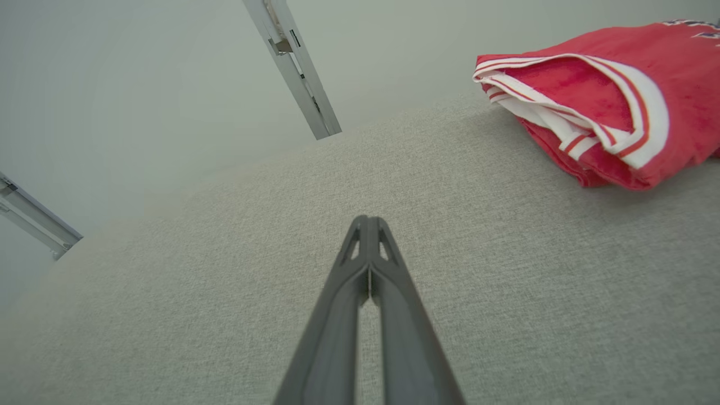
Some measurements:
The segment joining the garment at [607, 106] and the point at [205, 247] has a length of 378 mm.
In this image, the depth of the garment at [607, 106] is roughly 183 mm.
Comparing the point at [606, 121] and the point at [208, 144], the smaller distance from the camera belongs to the point at [606, 121].
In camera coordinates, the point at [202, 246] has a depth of 309 mm.
